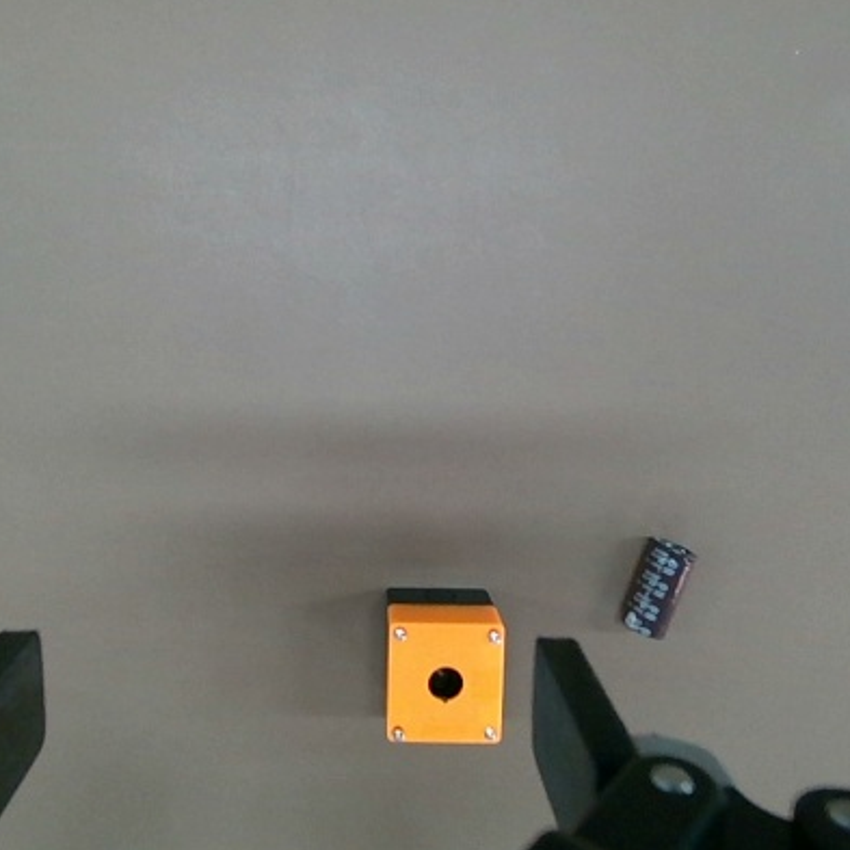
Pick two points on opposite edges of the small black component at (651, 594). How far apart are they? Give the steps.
True span ≈ 6.5 cm
Opposite edges: (637, 631), (672, 543)
Span in the image = √((672 − 637)² + (631 − 543)²) = 95 px
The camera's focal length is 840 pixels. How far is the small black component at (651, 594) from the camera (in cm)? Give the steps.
Depth = focal length × true span / span in the image = 840 × 6.5 / 95 = 57.5 cm
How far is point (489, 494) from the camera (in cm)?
57.6
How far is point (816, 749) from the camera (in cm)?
59.2
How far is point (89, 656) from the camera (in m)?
0.59
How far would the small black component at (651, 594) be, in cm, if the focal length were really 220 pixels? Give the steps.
Depth = focal length × true span / span in the image = 220 × 6.5 / 95 = 15.1 cm
